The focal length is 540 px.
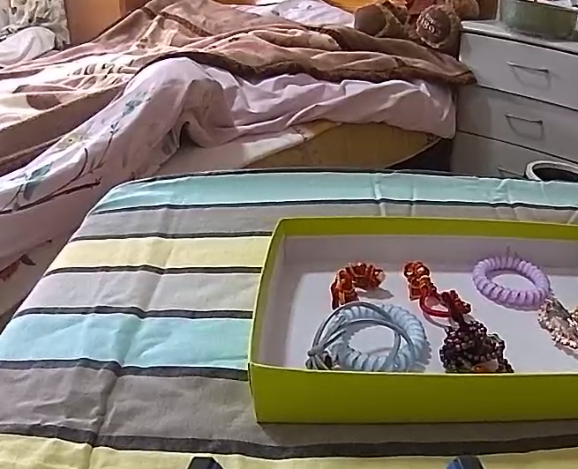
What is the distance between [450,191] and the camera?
0.463 metres

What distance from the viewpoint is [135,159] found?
2.523ft

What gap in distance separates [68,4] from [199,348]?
279.7cm

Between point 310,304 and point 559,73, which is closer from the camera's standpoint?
point 310,304

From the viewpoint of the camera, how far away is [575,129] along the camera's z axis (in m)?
1.205

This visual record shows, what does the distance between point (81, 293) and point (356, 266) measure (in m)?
0.180

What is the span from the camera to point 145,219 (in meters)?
0.440

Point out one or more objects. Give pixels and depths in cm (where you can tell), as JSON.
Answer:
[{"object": "purple coil tie", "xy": [511, 279]}, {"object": "blue coil tie", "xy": [372, 336]}, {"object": "white nightstand", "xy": [540, 100], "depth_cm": 123.3}, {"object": "lime-green tray", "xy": [505, 405], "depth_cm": 22.3}, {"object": "striped tablecloth", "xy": [134, 418], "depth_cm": 24.1}]

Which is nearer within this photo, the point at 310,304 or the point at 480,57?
the point at 310,304

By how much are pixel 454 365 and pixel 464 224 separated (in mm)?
124

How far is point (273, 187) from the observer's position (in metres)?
0.474

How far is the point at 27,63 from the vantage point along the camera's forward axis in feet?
6.569

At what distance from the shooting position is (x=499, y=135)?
1.347 metres

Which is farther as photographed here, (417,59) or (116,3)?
(116,3)

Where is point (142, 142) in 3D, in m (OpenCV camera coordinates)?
(-0.215, -0.140, 0.774)

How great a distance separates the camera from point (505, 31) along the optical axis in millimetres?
1249

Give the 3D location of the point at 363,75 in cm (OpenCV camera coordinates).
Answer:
(16.6, -37.8, 123.0)

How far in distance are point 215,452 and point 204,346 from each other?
3.06 inches
